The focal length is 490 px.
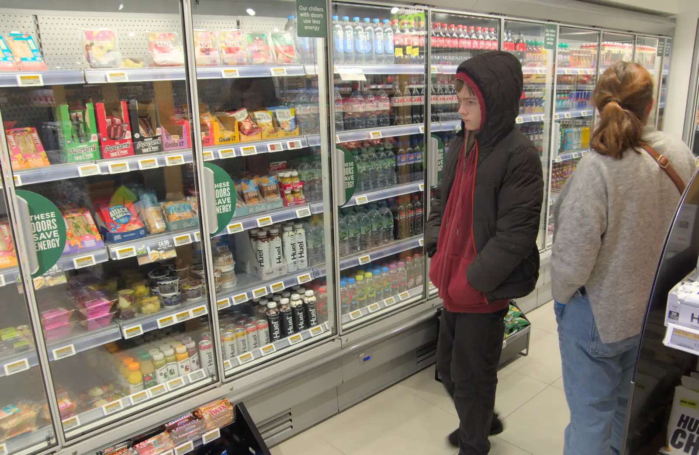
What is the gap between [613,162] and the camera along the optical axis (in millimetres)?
1749

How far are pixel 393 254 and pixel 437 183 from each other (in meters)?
0.72

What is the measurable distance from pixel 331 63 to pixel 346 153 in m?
0.50

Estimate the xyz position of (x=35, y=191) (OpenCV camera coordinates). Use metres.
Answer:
(-1.49, -0.17, 2.34)

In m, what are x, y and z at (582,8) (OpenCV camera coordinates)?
(1.98, -1.87, 4.20)

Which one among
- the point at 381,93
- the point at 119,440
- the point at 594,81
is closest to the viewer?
the point at 119,440

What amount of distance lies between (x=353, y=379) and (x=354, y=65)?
6.39 ft

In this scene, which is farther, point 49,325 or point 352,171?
point 352,171

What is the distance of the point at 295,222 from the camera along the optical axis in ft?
10.5

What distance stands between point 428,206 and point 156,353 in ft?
6.38

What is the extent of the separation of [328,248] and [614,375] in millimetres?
1609

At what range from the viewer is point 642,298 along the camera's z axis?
1826 mm

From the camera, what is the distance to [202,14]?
276 centimetres

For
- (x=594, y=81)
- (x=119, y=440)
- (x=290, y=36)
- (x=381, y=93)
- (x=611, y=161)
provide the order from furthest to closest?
(x=594, y=81) → (x=381, y=93) → (x=290, y=36) → (x=119, y=440) → (x=611, y=161)

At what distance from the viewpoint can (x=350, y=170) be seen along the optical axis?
2.91 meters

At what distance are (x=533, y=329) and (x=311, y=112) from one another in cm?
260

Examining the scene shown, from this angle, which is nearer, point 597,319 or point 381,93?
point 597,319

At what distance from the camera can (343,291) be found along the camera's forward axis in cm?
325

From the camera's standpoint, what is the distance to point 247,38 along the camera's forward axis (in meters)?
2.67

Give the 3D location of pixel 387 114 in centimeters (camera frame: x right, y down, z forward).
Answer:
(26, -77, 335)

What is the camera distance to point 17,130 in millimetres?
1997

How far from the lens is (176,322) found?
246 cm

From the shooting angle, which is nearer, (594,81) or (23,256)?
(23,256)
